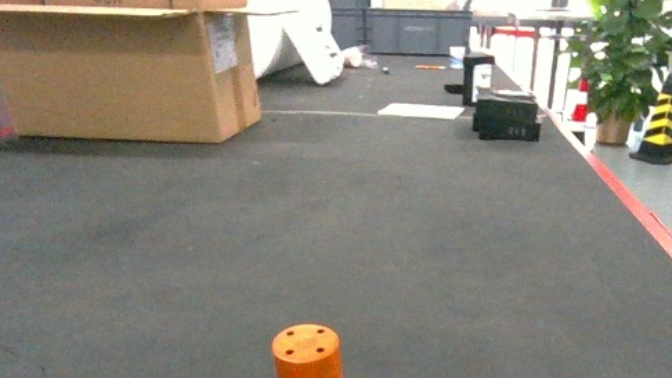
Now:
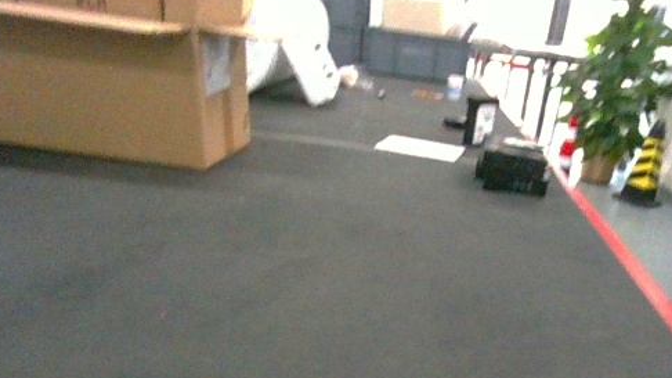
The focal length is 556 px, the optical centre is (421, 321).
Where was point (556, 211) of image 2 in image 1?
[549, 151]
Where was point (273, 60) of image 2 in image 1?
[278, 45]
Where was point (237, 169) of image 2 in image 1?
[249, 140]
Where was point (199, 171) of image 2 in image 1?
[216, 143]
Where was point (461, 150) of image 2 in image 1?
[460, 109]
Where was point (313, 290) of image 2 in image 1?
[319, 223]
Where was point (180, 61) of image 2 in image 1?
[189, 43]
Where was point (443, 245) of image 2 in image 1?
[439, 184]
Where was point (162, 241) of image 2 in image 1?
[186, 197]
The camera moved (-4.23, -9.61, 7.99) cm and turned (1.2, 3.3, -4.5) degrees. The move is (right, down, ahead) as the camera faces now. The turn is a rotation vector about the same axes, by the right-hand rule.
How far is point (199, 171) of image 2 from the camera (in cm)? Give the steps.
In image 1: (216, 143)
Lens distortion: small
Corrected for the turn = (216, 143) rotated by (-1.2, -3.3, 4.5) degrees = (195, 135)
Shift in y = 135 − 171 = -36 px
Pixels from centre = 135 − 321 = -186 px
Depth = (focal length × move down − pixels from centre × move ahead) ÷ shift = (556 × (-9.61) − (-186) × 7.99) ÷ (-36) = (-5343.16 − (-1486.14)) ÷ (-36) = -3857.02 ÷ (-36) = 107.1 cm
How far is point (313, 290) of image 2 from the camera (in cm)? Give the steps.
In image 1: (319, 223)
Lens distortion: small
Corrected for the turn = (319, 223) rotated by (-1.2, -3.3, 4.5) degrees = (294, 225)
Shift in y = 225 − 290 = -65 px
Pixels from centre = 225 − 321 = -96 px
Depth = (focal length × move down − pixels from centre × move ahead) ÷ shift = (556 × (-9.61) − (-96) × 7.99) ÷ (-65) = (-5343.16 − (-767.04)) ÷ (-65) = -4576.12 ÷ (-65) = 70.4 cm
